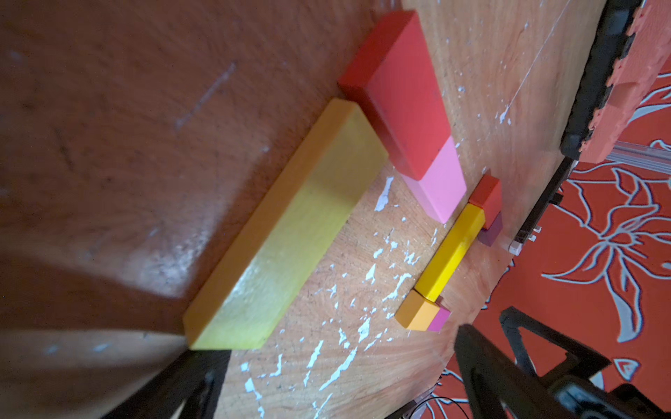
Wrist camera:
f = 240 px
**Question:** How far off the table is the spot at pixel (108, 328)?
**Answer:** 0.0 cm.

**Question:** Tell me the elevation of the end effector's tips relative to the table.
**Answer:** 2.9 cm.

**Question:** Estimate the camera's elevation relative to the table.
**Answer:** 7.2 cm.

